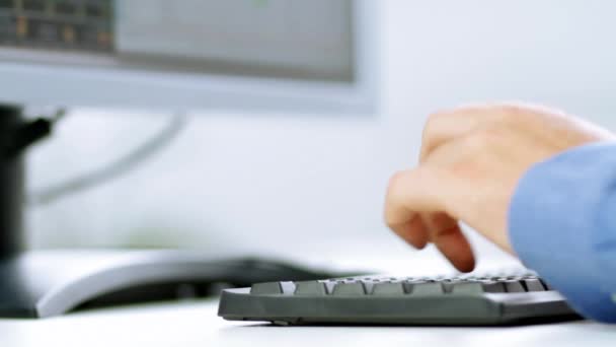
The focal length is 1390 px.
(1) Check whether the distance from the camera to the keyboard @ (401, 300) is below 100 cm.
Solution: yes
